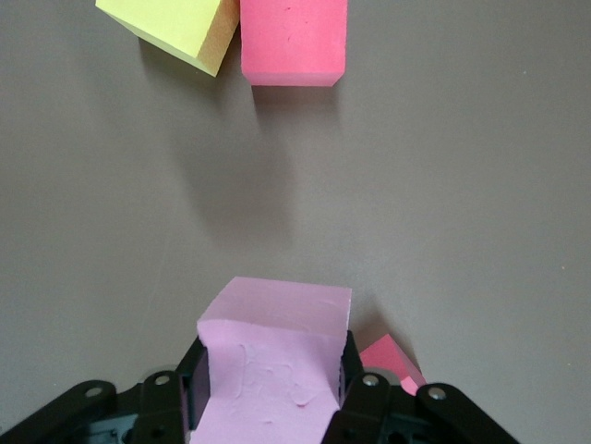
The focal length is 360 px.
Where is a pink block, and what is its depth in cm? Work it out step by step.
Pixel: (294, 39)
Edges: (242, 43), (344, 43)
Apparent span = 344 - 242 = 102 px
Real span ≈ 5.9 cm
Depth = focal length × real span / apparent span = 360 × 5.9 / 102 = 20.8 cm
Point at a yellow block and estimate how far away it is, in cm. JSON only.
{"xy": [194, 30], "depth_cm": 20.3}
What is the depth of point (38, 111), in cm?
26.8
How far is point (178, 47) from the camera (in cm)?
20.4
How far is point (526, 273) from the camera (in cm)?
31.2
